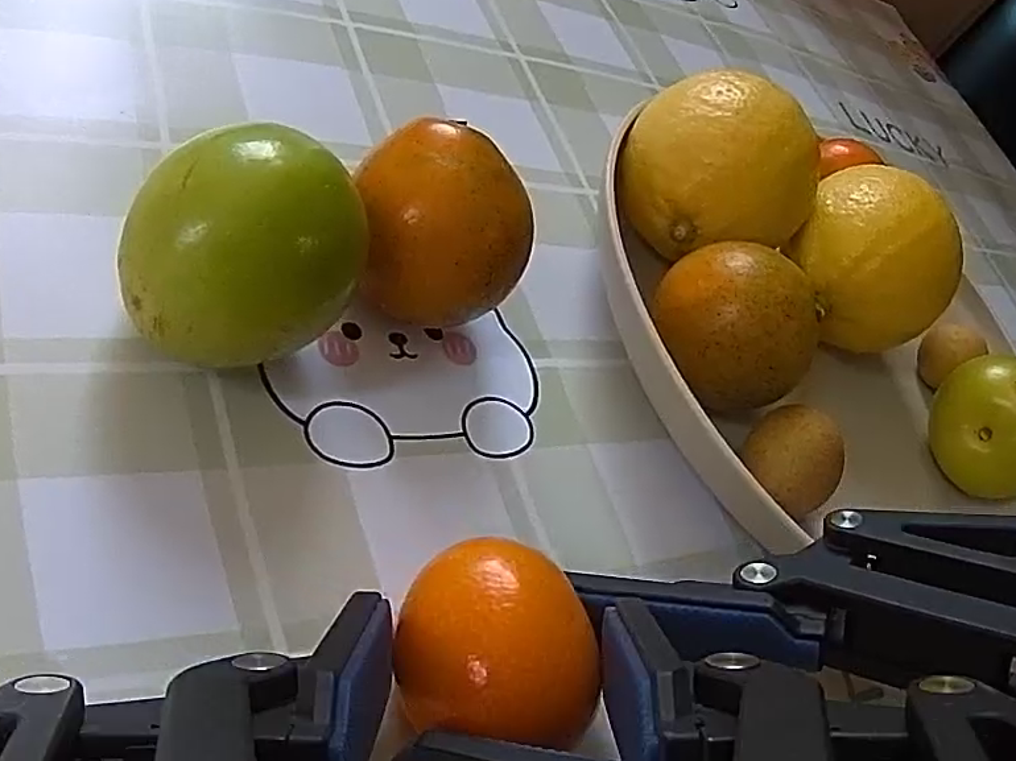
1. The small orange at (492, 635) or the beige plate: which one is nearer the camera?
small orange
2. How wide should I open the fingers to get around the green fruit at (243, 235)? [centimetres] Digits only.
4.7
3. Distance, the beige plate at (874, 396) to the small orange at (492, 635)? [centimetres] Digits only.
20.4
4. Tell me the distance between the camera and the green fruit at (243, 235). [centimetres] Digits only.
16.5
